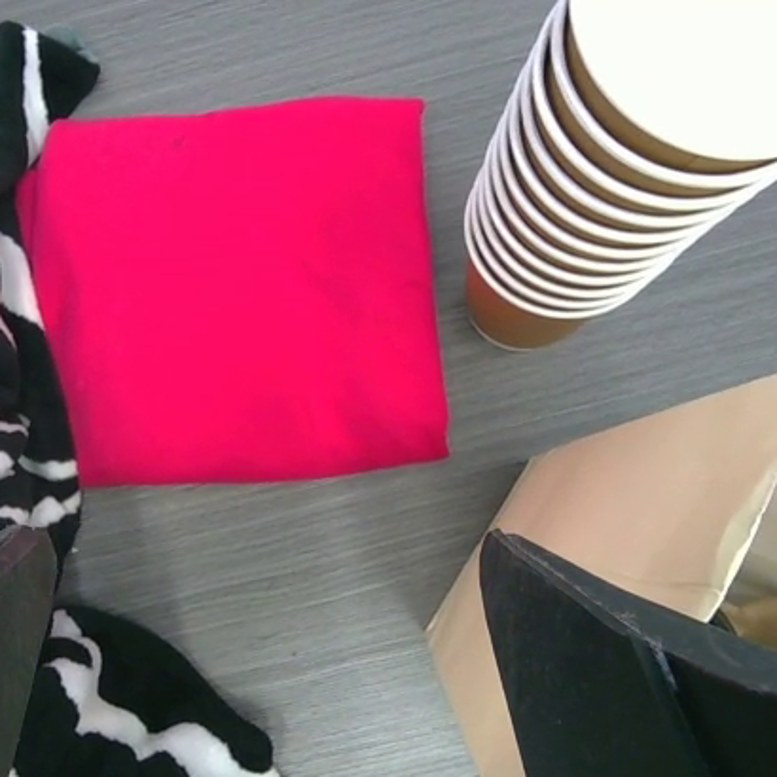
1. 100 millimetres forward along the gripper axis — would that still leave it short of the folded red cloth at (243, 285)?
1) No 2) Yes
2
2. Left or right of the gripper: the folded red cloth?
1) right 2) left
2
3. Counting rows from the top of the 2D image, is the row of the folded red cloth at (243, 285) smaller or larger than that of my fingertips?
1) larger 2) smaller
2
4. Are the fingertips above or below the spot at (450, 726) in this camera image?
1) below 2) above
2
